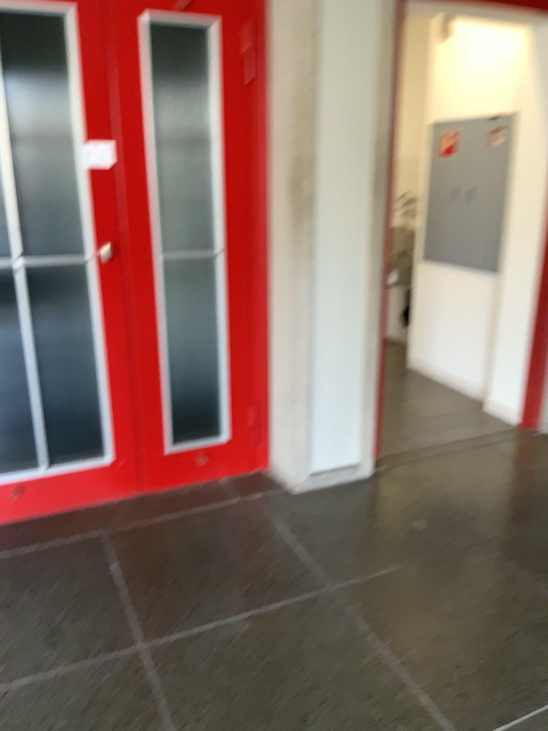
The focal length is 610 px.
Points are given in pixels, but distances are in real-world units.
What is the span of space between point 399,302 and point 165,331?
260cm

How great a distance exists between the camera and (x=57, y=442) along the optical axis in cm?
257

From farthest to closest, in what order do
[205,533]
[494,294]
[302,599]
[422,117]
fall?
1. [422,117]
2. [494,294]
3. [205,533]
4. [302,599]

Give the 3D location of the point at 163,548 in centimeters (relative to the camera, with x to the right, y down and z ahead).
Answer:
(-43, 71, 237)

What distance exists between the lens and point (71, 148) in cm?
229

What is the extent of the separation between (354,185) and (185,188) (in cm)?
70

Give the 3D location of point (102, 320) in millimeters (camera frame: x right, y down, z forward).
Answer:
(-699, -176, 2484)

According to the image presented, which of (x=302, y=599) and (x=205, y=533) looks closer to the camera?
(x=302, y=599)

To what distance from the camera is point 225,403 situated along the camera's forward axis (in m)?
2.82

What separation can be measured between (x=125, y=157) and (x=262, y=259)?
703mm

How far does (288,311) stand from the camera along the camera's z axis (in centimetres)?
262

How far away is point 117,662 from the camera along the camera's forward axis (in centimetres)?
182

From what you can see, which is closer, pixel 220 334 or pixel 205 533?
pixel 205 533

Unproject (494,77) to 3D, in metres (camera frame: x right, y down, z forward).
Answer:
(1.26, -1.64, 3.52)

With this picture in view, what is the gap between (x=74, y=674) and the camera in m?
1.78

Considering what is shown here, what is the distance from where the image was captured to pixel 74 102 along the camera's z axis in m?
2.23

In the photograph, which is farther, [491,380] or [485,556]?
[491,380]

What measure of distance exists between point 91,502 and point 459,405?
2.29m

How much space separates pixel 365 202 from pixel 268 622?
5.46 feet

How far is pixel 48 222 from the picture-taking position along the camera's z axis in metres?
2.35

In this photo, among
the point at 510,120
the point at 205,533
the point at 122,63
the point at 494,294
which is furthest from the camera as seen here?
the point at 494,294

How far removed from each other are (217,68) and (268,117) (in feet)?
0.87

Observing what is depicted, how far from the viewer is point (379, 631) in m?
1.94
